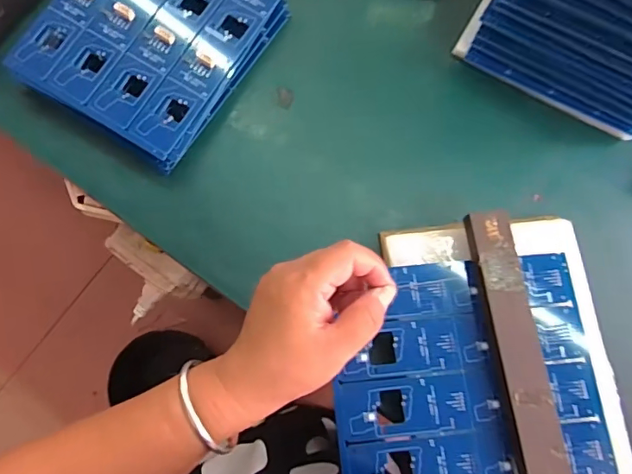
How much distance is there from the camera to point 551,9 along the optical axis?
391mm

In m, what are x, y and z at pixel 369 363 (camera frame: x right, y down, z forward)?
(0.038, 0.093, 0.365)

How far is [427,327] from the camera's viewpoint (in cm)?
37.6

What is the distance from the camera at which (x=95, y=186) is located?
0.41 meters

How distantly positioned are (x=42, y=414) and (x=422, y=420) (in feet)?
3.25

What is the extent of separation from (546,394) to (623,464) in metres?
0.08

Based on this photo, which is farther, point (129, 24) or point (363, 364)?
point (129, 24)

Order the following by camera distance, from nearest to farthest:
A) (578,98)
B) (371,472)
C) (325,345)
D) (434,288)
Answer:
(325,345) < (371,472) < (434,288) < (578,98)

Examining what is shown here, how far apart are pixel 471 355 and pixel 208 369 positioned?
0.20 m

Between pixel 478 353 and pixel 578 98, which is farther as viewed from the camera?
pixel 578 98

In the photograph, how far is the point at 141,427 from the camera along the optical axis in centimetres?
28.7

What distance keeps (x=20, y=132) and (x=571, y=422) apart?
487 mm

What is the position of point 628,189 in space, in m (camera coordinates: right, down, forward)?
(0.263, -0.040, 0.436)

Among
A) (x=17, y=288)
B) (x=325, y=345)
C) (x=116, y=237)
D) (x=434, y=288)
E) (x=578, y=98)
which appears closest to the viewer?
(x=325, y=345)

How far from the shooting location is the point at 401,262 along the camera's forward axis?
394 millimetres

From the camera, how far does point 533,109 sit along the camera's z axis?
461 mm

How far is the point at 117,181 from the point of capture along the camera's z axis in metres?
0.41

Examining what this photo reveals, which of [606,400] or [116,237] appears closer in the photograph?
[606,400]

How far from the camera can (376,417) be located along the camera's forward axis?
356mm

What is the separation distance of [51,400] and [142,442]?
937 mm

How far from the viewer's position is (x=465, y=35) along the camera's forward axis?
45.0cm

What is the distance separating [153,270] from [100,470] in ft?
0.73

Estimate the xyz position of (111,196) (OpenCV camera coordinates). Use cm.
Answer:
(-17.4, -3.4, 41.1)
